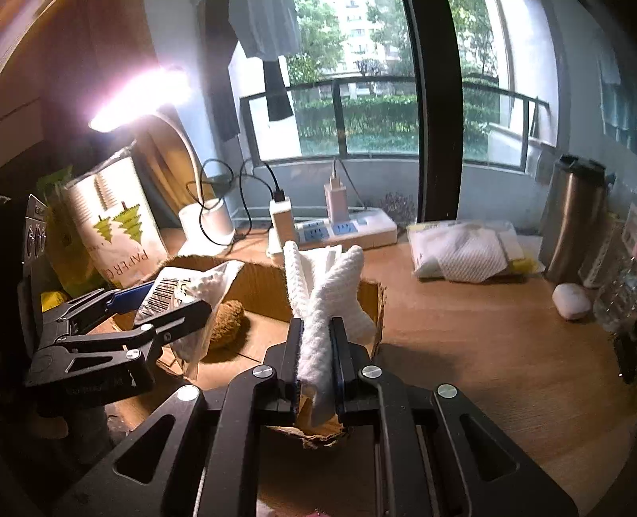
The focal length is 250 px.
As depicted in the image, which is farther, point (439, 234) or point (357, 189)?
point (357, 189)

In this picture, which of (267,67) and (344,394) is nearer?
(344,394)

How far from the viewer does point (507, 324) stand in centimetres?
19.6

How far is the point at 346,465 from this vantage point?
131mm

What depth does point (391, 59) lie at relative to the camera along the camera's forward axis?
12.58 inches

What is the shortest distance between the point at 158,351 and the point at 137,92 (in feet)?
0.936

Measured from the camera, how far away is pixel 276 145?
1.607 feet

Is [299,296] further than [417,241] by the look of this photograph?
No

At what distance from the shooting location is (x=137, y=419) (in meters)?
0.160

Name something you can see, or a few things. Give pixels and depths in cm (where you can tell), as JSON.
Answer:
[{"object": "power strip", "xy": [350, 233], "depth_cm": 34.5}, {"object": "cloth", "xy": [322, 294], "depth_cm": 11.9}, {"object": "wooden table", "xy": [497, 338], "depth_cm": 18.7}, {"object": "steel flask", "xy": [573, 222]}]

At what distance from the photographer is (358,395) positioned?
69mm

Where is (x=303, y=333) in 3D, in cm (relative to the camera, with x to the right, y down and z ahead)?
(-0.5, 3.2, 10.3)

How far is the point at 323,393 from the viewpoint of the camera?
0.258 ft

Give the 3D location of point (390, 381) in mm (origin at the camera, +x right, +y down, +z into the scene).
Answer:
(25, 40, 70)

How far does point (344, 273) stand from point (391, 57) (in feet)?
1.443

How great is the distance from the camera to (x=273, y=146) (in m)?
0.492

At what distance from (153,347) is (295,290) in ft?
0.282

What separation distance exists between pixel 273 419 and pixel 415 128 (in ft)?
1.604
